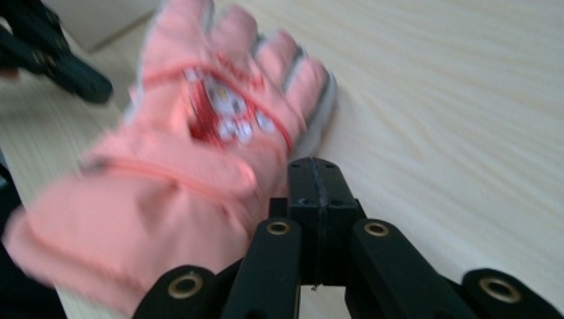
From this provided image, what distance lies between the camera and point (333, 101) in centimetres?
23.1

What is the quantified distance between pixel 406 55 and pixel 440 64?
0.03 m

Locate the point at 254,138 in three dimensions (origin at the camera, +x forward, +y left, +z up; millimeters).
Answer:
(173, 16, 12)

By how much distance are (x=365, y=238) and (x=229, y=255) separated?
0.08 metres

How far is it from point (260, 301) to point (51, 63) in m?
0.26

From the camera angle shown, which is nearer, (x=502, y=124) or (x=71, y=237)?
(x=71, y=237)

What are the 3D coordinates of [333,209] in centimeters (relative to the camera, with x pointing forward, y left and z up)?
(7.4, -1.3, -1.3)

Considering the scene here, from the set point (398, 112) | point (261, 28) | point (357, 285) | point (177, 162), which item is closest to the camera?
point (357, 285)

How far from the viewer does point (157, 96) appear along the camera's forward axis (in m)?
0.17

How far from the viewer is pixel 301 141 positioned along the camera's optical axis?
193mm

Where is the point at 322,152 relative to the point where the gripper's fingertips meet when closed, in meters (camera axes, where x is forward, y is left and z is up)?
(0.100, -0.021, 0.012)

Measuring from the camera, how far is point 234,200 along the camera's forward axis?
137mm

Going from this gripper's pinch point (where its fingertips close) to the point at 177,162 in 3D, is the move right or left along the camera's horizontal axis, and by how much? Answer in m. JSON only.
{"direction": "left", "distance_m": 0.060}

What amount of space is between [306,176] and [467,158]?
15.4 cm

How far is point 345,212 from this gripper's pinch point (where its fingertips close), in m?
0.04

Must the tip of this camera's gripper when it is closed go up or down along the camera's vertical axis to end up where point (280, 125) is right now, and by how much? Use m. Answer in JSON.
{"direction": "up", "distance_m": 0.027}

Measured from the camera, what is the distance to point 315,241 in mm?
76

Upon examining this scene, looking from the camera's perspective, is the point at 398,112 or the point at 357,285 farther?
the point at 398,112

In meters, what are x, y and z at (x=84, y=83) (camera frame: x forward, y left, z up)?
(0.218, 0.150, 0.058)

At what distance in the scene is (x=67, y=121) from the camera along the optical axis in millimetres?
271

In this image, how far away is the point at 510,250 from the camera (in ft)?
0.53

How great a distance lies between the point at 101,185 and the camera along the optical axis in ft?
0.44

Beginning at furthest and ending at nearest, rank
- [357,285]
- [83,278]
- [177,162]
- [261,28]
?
[261,28] > [177,162] > [83,278] > [357,285]

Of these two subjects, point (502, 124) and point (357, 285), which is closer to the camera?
point (357, 285)

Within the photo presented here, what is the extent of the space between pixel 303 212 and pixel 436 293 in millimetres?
34

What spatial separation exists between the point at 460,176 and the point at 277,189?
0.12 metres

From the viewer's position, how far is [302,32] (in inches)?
11.04
